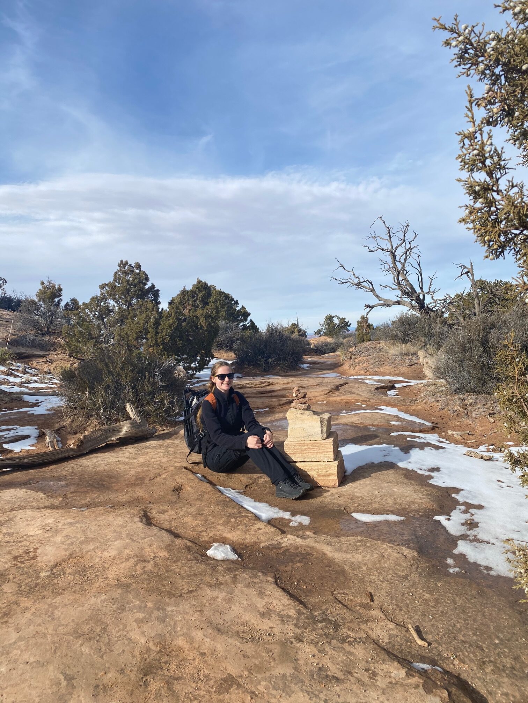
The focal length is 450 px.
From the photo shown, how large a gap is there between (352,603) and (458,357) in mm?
8198

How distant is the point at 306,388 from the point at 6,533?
29.6ft

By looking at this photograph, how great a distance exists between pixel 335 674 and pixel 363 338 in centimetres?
2189

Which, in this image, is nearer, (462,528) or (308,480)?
(462,528)

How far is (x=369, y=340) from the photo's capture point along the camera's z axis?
74.2 feet

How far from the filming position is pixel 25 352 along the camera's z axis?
2022 cm

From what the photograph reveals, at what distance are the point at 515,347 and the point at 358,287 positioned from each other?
663 inches

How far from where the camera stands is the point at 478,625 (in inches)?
96.0

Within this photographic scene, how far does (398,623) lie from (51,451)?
180 inches

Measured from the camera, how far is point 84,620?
2.27 m

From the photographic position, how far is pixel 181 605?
2441mm

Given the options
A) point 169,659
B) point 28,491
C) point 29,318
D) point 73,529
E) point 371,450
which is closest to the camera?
point 169,659

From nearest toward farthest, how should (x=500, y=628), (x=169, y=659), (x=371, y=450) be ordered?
(x=169, y=659) → (x=500, y=628) → (x=371, y=450)

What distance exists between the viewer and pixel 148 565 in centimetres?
288

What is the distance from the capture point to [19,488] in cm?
448

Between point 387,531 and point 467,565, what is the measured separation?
0.65m

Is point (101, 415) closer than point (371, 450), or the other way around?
point (371, 450)

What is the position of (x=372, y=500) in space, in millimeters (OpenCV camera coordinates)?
(1033, 1418, 4270)

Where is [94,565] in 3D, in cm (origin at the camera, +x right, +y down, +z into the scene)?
(-107, 136, 286)

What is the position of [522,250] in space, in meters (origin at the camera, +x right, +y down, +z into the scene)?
(1.42, -0.55, 2.46)

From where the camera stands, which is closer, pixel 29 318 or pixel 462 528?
pixel 462 528

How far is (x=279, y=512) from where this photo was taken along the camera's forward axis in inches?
158

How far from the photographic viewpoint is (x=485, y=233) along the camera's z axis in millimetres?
2465
